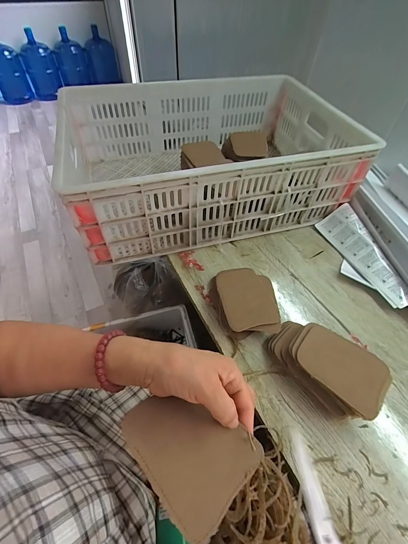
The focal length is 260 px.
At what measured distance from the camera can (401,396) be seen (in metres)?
0.400

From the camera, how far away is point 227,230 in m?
0.588

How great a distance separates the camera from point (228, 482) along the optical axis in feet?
0.717

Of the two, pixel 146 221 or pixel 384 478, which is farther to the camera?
pixel 146 221

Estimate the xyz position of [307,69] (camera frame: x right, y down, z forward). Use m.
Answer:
(0.321, -0.629, 0.815)

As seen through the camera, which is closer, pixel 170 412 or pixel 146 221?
pixel 170 412

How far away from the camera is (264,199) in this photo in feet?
1.754

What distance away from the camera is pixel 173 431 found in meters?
0.239

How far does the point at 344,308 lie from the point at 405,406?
0.173 m

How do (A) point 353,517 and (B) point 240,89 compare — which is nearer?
(A) point 353,517

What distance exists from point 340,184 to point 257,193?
19.7cm

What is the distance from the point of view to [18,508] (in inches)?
5.54

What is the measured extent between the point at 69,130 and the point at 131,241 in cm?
36.1

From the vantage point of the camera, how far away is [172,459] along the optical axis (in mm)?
223

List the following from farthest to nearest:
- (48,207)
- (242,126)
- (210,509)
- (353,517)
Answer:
(48,207)
(242,126)
(353,517)
(210,509)

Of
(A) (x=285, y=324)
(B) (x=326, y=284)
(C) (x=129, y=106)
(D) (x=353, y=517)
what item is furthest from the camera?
(C) (x=129, y=106)

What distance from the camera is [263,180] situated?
49.5cm

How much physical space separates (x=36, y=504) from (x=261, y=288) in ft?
1.288

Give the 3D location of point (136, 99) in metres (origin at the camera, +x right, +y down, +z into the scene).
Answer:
(-0.172, -0.441, 0.669)

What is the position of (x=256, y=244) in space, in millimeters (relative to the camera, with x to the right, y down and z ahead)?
(119, -62, 596)

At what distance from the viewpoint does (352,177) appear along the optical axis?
560mm

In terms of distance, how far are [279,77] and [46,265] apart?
1.223m

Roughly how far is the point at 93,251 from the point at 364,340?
51.5cm
